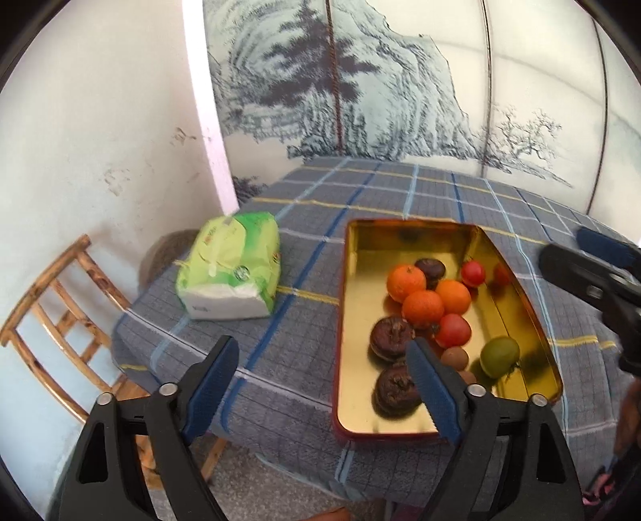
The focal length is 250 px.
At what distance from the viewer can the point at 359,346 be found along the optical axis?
0.697ft

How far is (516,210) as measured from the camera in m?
0.41

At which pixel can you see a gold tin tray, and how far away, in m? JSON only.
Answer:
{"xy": [357, 289], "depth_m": 0.267}

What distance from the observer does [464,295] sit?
20.7 centimetres

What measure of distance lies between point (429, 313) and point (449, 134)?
0.70 metres

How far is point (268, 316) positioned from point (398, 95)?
735 mm

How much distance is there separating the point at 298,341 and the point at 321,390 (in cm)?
5.4

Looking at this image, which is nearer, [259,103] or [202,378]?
[202,378]

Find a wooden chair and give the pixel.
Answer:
(52,321)

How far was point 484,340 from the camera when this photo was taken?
0.20 meters

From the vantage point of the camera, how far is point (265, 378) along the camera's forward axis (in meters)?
0.19

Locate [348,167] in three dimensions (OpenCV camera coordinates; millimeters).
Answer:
(72, -280, 616)

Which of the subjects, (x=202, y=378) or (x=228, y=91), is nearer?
(x=202, y=378)

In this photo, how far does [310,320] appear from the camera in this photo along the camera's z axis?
240 millimetres

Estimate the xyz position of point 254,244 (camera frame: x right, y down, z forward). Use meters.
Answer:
(-0.071, -0.028, 0.252)

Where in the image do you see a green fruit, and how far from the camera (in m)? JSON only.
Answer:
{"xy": [499, 357], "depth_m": 0.153}

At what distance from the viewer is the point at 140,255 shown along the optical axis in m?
0.72

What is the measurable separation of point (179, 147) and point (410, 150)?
0.85m

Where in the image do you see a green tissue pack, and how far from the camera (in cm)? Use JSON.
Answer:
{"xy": [230, 277], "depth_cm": 22.7}

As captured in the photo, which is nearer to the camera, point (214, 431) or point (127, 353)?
point (214, 431)

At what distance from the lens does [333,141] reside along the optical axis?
2.474 ft
